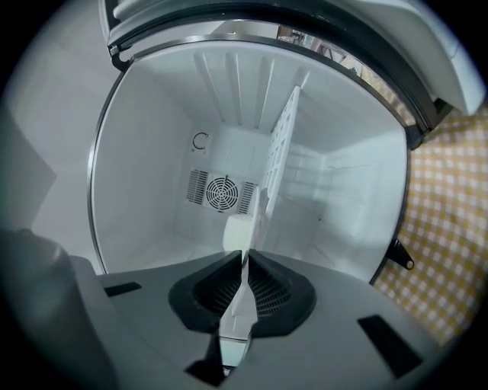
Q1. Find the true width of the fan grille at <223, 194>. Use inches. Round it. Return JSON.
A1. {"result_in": 3}

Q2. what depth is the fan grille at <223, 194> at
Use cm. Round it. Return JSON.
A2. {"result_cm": 29}

